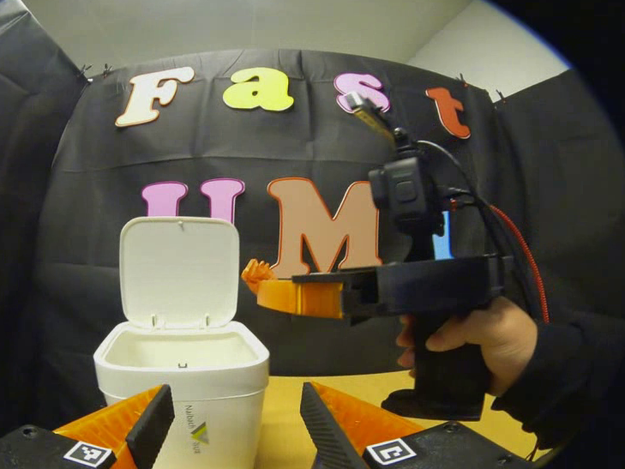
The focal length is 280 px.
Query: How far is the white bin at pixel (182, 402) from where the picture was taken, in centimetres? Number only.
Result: 19.7
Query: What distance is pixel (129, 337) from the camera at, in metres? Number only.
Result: 0.305
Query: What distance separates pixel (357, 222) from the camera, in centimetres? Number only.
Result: 73.7
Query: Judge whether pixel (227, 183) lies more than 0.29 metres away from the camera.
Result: Yep.
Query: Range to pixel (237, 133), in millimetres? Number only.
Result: 734
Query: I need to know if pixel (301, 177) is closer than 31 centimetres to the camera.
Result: Nope.
